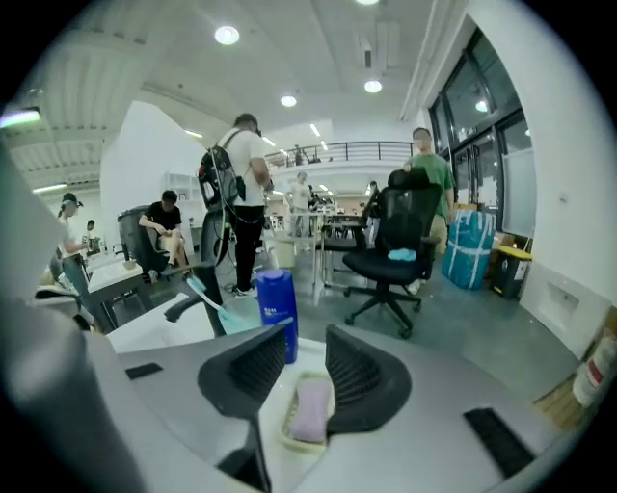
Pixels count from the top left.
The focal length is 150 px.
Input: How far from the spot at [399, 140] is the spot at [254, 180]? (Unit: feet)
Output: 18.1 ft
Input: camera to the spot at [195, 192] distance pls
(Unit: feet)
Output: 8.9 ft
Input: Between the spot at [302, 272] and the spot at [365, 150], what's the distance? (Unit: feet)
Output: 16.2 ft
